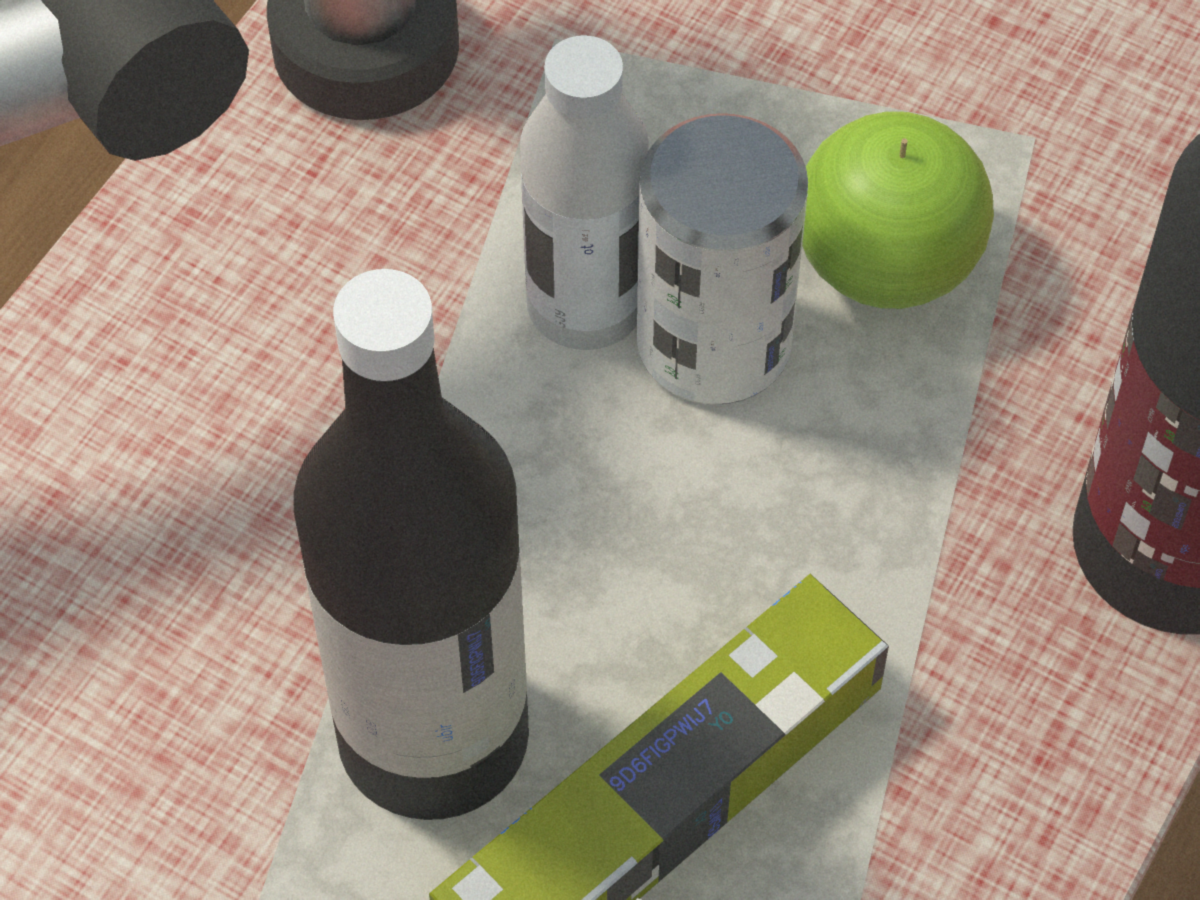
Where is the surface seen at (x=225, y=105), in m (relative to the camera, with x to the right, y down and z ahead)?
(-0.138, -0.127, 1.060)

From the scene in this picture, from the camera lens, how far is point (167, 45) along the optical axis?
1.013 metres

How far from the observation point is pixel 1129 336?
1052mm

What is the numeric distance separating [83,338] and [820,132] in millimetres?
338

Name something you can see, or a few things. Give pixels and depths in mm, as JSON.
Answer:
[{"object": "can", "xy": [719, 256], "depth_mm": 1113}]

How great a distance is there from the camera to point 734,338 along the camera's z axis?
116.4 centimetres

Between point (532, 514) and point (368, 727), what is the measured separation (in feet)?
0.528

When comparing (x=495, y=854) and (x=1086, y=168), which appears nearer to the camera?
(x=495, y=854)

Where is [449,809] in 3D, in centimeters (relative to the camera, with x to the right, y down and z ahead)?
(-5.8, 13.9, 110.8)

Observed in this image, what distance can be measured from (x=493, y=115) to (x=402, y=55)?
0.053m

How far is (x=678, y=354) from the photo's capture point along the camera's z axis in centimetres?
118.1

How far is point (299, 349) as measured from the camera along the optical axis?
4.024 ft

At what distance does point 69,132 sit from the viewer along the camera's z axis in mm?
2349

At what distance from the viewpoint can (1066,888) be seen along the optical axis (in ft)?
3.611

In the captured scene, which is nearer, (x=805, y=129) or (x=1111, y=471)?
(x=1111, y=471)

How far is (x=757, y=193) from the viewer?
111.8cm

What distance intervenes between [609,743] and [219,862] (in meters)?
0.159
